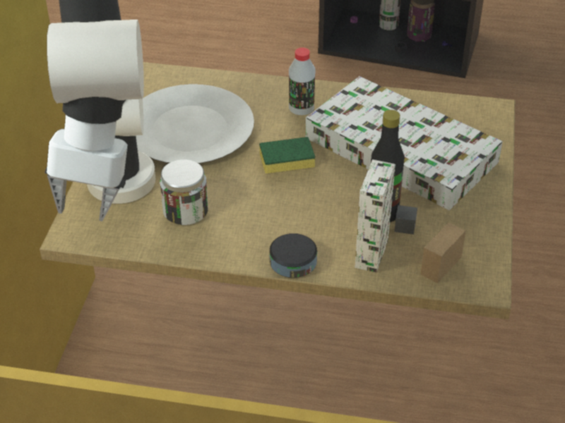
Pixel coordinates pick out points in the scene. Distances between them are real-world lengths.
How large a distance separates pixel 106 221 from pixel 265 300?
0.931 meters

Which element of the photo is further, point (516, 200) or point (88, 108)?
point (516, 200)

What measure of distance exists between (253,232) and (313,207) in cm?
13.2

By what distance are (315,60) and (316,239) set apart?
1822 mm

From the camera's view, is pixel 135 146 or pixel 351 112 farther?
pixel 351 112

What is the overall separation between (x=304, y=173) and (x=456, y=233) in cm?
36.1

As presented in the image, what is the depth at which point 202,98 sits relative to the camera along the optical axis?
86.51 inches

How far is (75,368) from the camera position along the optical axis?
8.606 ft

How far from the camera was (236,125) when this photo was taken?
2.128 metres

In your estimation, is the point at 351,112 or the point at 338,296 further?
the point at 351,112

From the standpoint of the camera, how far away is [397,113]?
5.895ft

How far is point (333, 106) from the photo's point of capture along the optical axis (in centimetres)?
210.1

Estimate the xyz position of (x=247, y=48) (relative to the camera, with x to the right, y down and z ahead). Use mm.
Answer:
(-124, -580, 3678)

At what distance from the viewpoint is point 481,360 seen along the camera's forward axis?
8.663 ft

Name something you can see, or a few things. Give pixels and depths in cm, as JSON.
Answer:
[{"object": "can", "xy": [293, 255], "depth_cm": 181.7}, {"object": "plate", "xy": [193, 123], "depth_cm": 214.3}]

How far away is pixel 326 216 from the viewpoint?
1.943 m

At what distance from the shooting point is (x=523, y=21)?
380.5 cm

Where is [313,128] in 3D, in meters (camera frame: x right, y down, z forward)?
(0.062, -0.167, 2.081)
